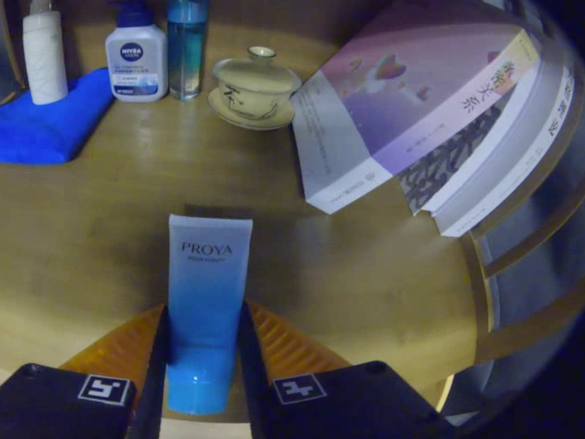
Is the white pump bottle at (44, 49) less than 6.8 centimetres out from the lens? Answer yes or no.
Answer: No.
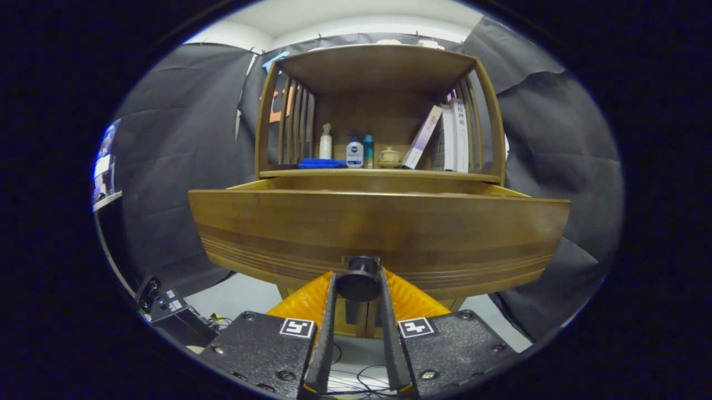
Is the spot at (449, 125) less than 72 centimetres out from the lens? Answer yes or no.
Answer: Yes.
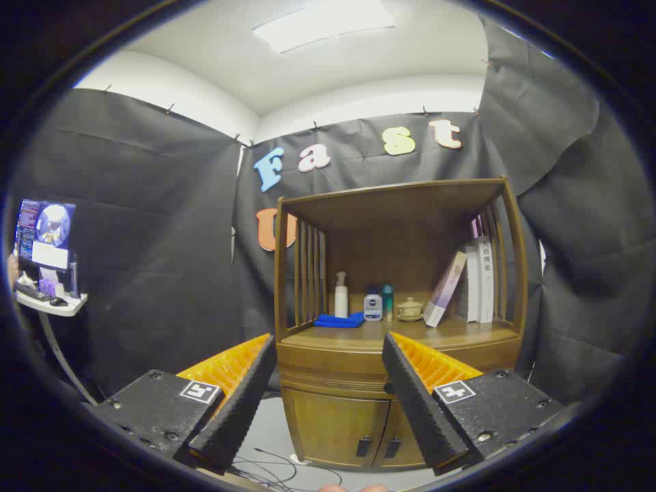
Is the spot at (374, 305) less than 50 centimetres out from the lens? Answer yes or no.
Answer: No.
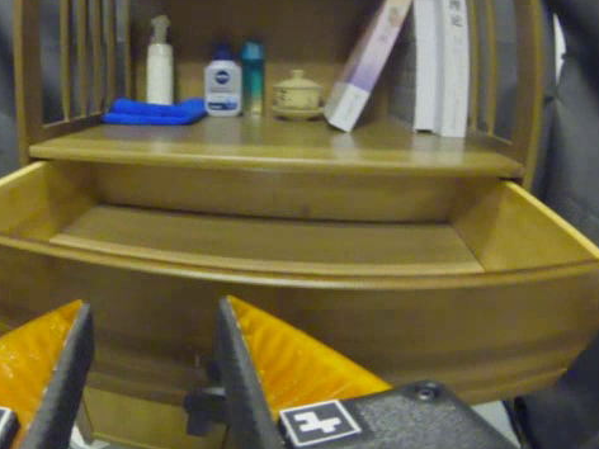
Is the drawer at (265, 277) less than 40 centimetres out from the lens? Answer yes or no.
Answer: Yes.
